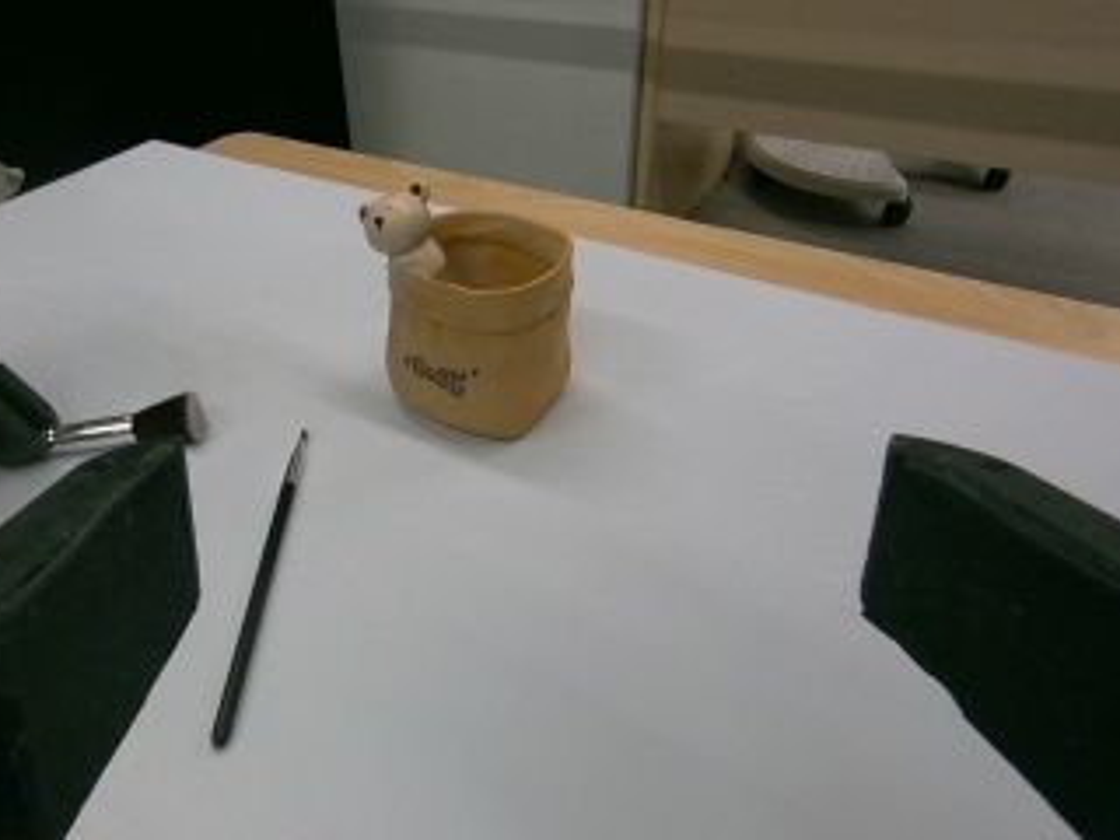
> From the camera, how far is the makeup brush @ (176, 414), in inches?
13.5
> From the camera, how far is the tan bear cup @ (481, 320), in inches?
11.7
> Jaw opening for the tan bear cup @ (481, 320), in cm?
7.4
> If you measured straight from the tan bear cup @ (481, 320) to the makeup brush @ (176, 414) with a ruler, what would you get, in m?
0.148
